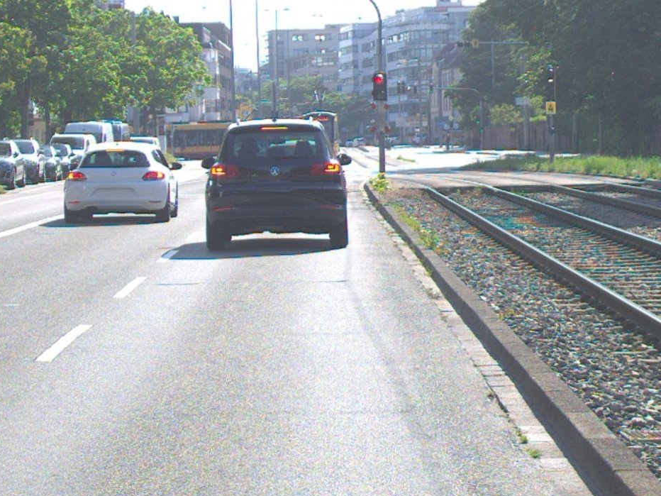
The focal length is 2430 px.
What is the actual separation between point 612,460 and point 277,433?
2.04 metres

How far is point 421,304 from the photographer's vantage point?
1964 cm

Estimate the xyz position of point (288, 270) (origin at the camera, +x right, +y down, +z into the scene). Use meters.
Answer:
(-0.42, 0.22, 23.91)

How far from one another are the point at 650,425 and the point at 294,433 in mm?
1703

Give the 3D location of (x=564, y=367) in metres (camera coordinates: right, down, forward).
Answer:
(1.32, 0.67, 13.70)

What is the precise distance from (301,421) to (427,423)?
64cm

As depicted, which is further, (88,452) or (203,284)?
(203,284)

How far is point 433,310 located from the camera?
19.2m

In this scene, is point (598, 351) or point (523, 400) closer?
point (523, 400)

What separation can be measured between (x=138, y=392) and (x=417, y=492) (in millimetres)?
3888

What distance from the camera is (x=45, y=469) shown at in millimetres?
10557

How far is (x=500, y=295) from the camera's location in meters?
19.2

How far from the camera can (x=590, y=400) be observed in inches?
474

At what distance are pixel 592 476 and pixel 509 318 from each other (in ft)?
22.1

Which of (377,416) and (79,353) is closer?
(377,416)

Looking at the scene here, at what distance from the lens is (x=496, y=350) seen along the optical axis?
51.7 feet

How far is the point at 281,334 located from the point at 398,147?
4860 cm

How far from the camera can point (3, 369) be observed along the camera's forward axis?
14794 mm

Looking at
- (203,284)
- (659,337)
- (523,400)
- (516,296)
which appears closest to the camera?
(523,400)

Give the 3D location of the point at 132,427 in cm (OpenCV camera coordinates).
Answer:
(-97, 88, 1196)

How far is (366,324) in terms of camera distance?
17843 millimetres

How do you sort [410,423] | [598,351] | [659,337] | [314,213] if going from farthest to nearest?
[314,213] → [659,337] → [598,351] → [410,423]

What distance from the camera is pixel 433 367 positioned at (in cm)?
1479
